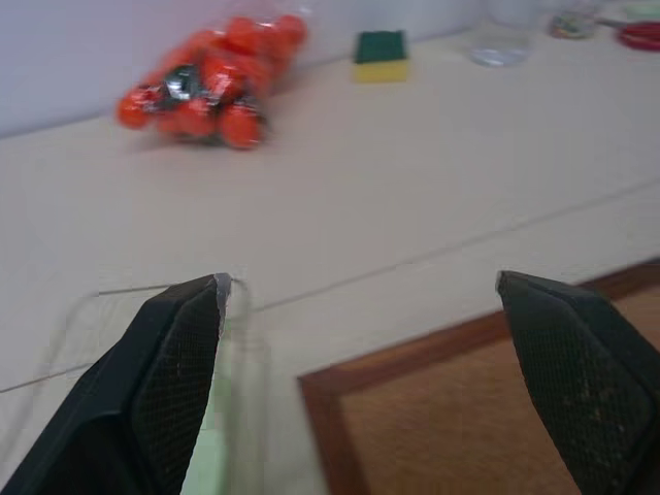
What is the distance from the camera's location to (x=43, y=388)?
25.4cm

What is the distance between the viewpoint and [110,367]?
64 millimetres

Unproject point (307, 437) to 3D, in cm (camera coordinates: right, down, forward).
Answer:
(-1.1, 10.1, 21.7)

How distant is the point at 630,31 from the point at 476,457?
2.082 feet

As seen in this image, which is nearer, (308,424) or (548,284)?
(548,284)

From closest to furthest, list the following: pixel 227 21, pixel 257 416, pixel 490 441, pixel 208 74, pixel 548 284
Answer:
pixel 548 284 < pixel 490 441 < pixel 257 416 < pixel 208 74 < pixel 227 21

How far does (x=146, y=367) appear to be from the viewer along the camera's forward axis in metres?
0.063

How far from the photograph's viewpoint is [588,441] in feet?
0.221

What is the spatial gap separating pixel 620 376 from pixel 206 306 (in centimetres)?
7.6

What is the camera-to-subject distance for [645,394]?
57 millimetres

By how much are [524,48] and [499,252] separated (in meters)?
0.393

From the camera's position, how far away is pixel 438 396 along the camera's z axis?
213 mm

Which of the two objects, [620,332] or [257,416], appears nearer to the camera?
[620,332]

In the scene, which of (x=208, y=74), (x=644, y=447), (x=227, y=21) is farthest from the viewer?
(x=227, y=21)

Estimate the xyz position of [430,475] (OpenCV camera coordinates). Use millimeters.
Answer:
(47, 105, 187)

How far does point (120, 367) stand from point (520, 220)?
0.323 metres

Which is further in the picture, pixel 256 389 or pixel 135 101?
pixel 135 101

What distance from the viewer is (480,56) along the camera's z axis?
1.741 ft

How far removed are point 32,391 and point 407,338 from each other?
0.242m

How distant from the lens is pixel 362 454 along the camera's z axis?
197 millimetres

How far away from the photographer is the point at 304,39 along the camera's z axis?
53.3cm

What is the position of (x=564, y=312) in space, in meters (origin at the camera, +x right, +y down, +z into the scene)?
(0.044, 0.012, 0.075)
